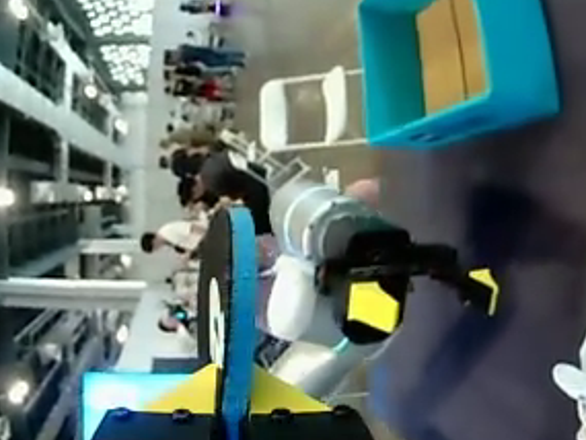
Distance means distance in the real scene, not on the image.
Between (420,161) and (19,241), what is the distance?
7908mm

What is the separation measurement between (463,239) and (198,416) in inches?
28.70

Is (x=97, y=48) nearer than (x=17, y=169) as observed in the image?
No

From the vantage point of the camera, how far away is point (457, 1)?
68.0 cm

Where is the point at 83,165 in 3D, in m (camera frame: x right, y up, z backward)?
(-3.892, 1.016, -7.370)

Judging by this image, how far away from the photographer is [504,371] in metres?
0.605

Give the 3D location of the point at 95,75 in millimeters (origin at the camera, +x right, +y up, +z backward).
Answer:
(-3586, 2692, -7076)

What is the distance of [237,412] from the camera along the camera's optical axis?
9.1 centimetres

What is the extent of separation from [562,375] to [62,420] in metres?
8.100

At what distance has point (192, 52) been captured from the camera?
6.805 metres

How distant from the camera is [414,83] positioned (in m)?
0.835

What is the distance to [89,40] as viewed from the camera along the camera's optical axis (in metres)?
6.894

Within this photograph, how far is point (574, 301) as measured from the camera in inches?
18.88

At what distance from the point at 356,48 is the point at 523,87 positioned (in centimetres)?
274.7

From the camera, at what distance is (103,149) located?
729.6 cm

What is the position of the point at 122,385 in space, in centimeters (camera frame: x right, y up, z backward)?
(-91.6, -92.7, -213.6)

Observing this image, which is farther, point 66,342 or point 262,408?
point 66,342

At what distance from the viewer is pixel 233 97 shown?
721.6cm

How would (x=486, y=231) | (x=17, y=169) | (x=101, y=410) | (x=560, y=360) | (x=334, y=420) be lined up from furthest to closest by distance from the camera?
(x=17, y=169) > (x=101, y=410) > (x=486, y=231) > (x=560, y=360) > (x=334, y=420)

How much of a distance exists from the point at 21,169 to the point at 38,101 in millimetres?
1253

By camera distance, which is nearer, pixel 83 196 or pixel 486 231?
pixel 486 231

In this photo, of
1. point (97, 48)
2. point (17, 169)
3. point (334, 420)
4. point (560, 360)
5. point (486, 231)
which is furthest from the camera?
point (97, 48)

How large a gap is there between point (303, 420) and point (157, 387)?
2399mm
